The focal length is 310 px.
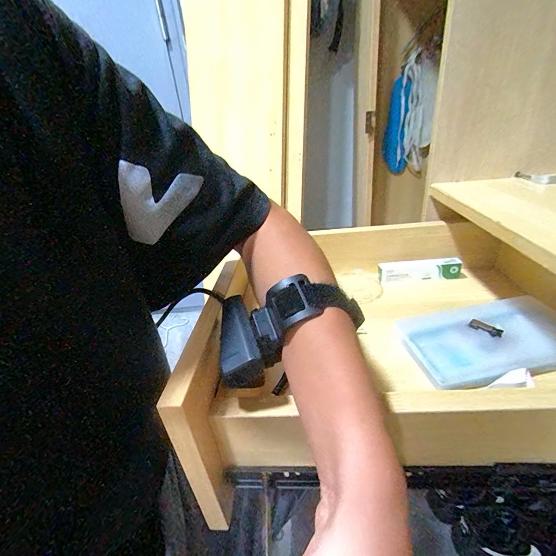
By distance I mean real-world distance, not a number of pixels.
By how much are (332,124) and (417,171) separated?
1.133 feet

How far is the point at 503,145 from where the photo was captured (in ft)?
1.813

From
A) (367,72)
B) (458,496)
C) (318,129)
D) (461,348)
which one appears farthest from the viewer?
(318,129)

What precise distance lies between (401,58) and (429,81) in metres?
0.108

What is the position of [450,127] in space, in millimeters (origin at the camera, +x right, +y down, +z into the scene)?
(335, -292, 607)

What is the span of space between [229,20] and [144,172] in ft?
3.108

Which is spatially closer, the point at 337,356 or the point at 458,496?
the point at 337,356

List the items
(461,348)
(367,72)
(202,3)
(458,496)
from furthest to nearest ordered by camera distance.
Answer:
(202,3), (367,72), (458,496), (461,348)

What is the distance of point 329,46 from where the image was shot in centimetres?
100.3

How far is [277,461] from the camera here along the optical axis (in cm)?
24.4

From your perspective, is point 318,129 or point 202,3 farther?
point 318,129

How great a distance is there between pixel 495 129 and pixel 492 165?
110 millimetres

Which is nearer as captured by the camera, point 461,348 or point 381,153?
point 461,348

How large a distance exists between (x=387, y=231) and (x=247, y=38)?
73.5 centimetres

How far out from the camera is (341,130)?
1079 millimetres

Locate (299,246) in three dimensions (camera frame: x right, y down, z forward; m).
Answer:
(0.018, -0.026, 0.261)

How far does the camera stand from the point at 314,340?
0.658ft

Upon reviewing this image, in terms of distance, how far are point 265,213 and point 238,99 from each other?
0.805 metres

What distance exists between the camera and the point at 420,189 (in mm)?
1019

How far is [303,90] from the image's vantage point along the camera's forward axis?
30.78 inches

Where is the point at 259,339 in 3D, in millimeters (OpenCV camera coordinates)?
(-13, 45, 228)

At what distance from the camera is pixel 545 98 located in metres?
0.388

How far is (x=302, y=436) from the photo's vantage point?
0.759 ft
